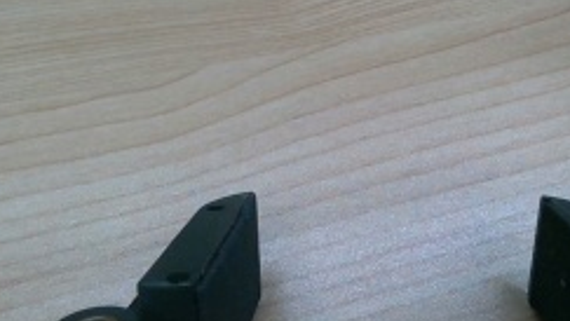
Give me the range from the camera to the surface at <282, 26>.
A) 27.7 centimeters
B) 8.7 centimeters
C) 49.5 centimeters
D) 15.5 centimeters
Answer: D
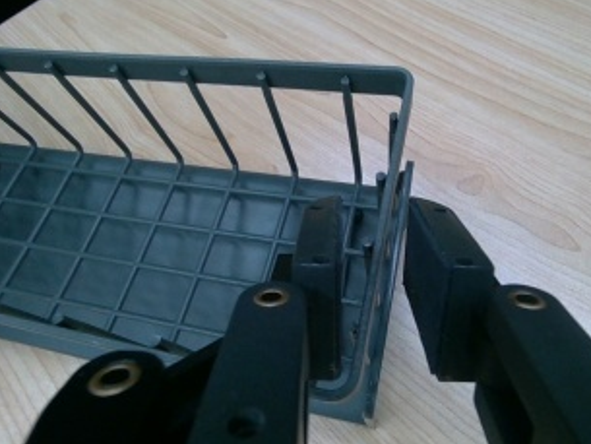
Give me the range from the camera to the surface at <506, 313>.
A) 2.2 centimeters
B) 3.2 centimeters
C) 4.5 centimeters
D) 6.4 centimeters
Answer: D
